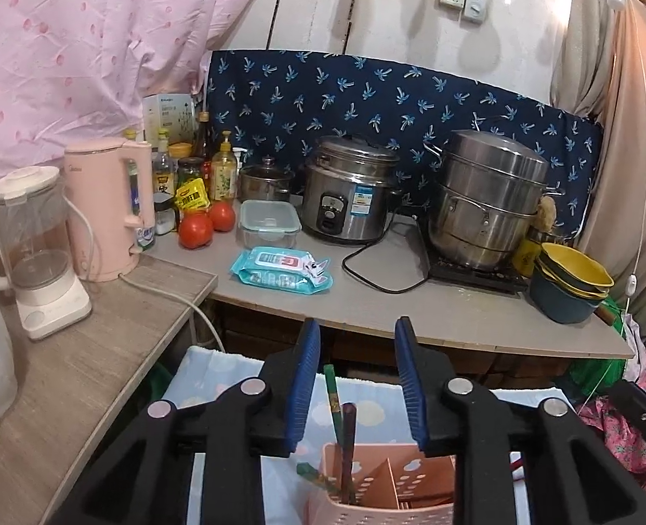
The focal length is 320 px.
From the brown stick at (347, 445) to the pink perforated utensil holder at (382, 502) it is eight centimetres.
In the real scene, the steel steamer pot at (491, 205) and the pink kettle at (107, 211) are separated by seventy-nine centimetres, point to point.
Of the rice cooker at (351, 195) and the counter at (460, 311), nearest the camera position is the counter.
